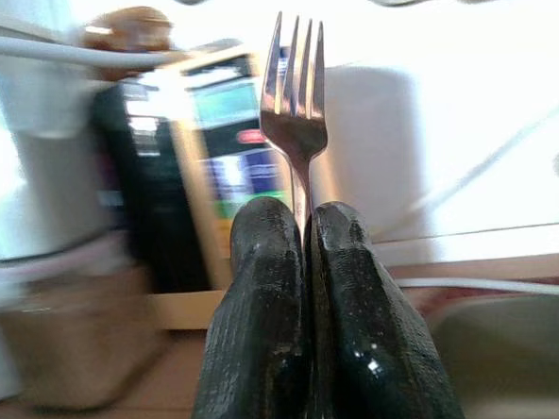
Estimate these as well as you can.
(1) Measure the straight-line distance from the point at (x=415, y=172) to the metal fork at (x=295, y=130).
[A] 8in
[B] 15in
Solution: B
(2) What's the camera's distance to the metal fork at (x=295, y=130)?
[A] 2in
[B] 5in
[C] 3in
Solution: B
(3) Estimate depth: the point at (x=74, y=326).
[A] 20in
[B] 12in
Solution: B
(4) Between the point at (x=514, y=223) and the point at (x=196, y=236), what's the distance?
[A] 24in
[B] 9in
[C] 15in
Solution: C
(5) Checking: how far is the point at (x=514, y=223) from my camera right now?
[A] 18in
[B] 9in
Solution: A
